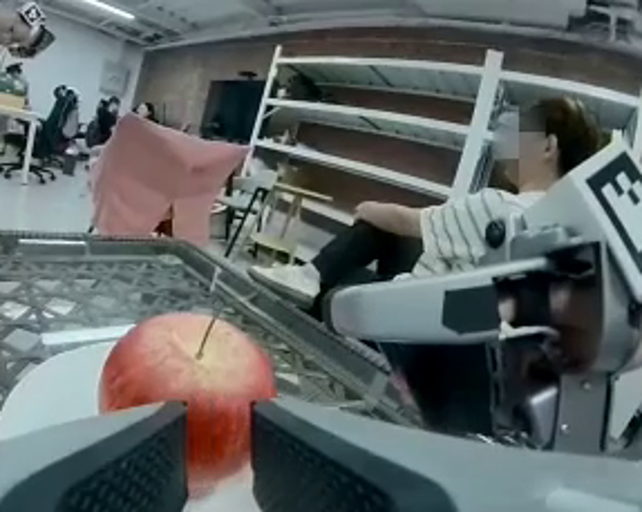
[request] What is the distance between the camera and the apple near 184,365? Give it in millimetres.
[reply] Roughly 121 millimetres.
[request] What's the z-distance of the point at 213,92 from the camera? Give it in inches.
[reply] The camera is 156.3 inches from the point at 213,92.
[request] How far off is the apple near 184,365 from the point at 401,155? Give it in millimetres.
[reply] About 3270 millimetres apart.
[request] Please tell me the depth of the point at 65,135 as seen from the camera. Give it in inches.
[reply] That's 149.1 inches.
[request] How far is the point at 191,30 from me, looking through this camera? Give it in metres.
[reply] Looks like 4.642 metres.
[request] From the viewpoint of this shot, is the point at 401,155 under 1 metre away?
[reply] no
